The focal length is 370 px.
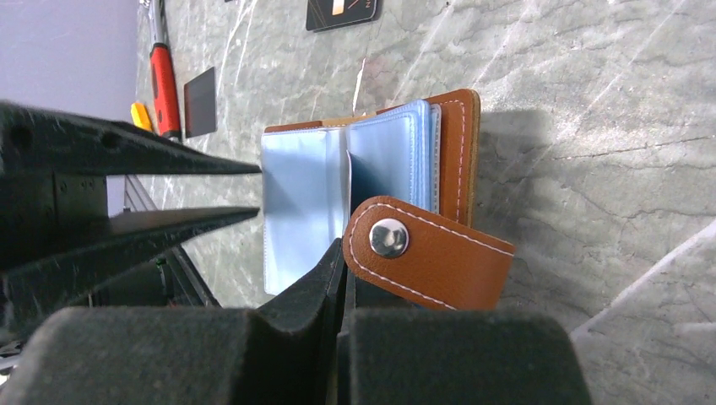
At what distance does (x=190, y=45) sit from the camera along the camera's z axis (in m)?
0.346

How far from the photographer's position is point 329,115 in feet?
0.620

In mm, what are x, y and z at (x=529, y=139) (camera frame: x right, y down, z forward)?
(51, -19, 114)

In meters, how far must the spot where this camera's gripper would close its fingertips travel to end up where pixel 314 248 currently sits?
0.053

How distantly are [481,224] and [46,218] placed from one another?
0.547 feet

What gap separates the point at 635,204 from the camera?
0.308 feet

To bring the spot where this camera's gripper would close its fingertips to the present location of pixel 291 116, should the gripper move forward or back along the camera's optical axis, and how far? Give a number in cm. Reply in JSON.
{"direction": "forward", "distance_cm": 6.8}

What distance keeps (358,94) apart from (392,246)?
0.108m

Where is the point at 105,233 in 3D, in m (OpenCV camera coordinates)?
(-0.112, 0.014, 0.156)

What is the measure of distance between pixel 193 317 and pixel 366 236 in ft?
0.174

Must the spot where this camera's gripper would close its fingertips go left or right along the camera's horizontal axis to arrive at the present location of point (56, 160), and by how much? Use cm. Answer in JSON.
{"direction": "left", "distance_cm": 9.8}

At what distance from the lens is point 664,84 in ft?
0.291

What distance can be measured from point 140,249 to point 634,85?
0.186m

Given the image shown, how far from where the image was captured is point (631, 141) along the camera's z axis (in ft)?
0.309

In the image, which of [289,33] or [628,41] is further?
[289,33]

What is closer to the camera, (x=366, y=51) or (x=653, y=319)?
(x=653, y=319)

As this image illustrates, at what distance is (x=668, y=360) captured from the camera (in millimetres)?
90

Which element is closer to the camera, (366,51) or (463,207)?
(463,207)

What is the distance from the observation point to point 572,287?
0.106 meters

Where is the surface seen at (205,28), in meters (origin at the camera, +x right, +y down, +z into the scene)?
(-0.138, -0.150, 0.316)

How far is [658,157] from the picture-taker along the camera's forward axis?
0.296ft

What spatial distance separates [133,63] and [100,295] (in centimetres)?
36.9

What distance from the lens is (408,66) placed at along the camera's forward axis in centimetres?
14.9

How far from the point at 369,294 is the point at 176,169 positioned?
0.402ft

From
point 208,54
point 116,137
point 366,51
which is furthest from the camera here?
point 208,54

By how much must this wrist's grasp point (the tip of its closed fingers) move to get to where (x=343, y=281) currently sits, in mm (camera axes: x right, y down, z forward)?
(0, 3, -51)

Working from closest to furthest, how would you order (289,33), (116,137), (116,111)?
(116,137)
(289,33)
(116,111)
